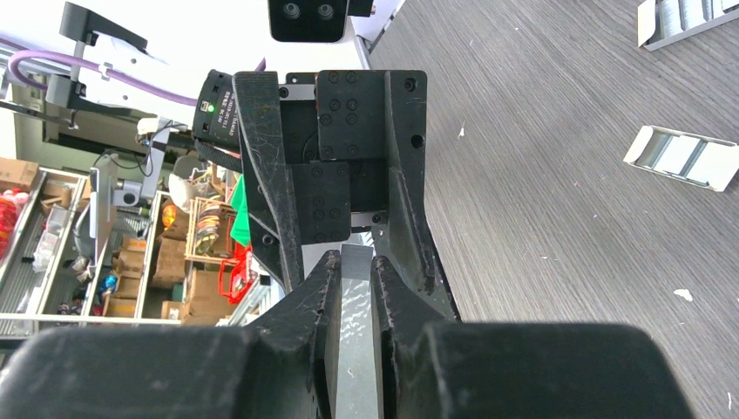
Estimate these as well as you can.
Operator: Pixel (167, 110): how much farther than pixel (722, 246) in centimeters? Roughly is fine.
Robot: 11 centimetres
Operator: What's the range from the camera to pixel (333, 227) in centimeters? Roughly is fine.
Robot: 23 centimetres
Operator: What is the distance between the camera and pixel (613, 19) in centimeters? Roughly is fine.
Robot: 33 centimetres
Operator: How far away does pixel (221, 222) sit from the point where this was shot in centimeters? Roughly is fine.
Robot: 353 centimetres
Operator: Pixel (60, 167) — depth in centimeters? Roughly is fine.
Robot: 366 centimetres
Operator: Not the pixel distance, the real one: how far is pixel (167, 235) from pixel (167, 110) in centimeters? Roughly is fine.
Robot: 387 centimetres
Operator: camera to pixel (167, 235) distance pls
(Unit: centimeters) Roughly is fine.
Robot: 377 centimetres
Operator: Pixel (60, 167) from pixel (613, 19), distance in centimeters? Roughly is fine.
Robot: 463 centimetres
